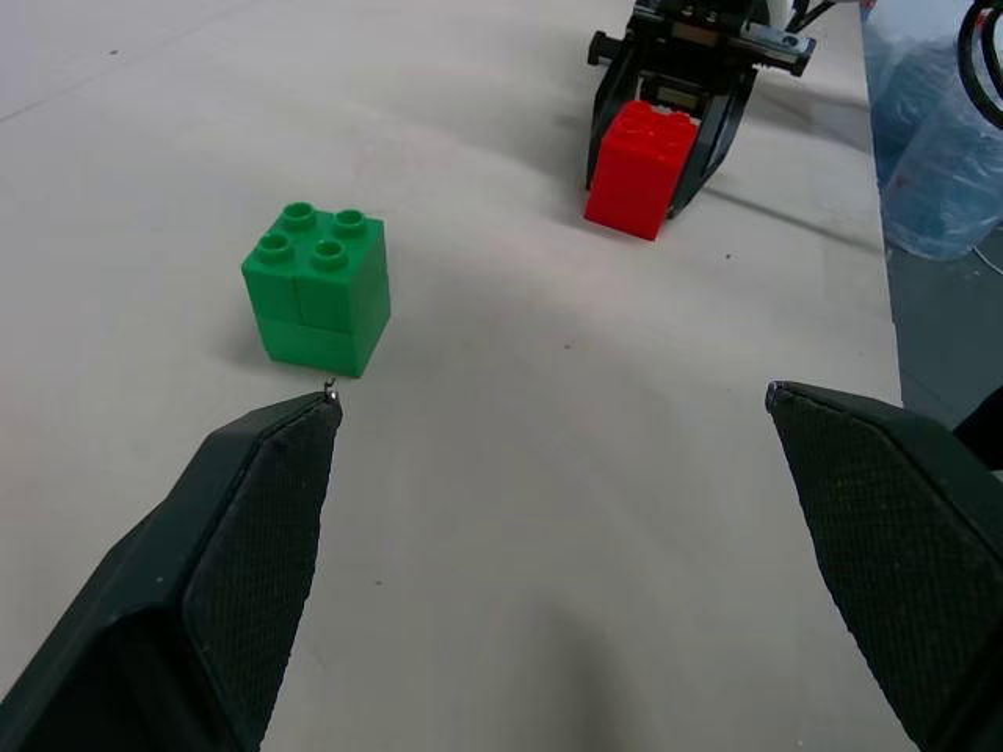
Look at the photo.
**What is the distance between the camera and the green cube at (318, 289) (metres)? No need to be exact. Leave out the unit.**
0.16

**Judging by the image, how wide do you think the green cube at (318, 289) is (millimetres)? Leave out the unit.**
44

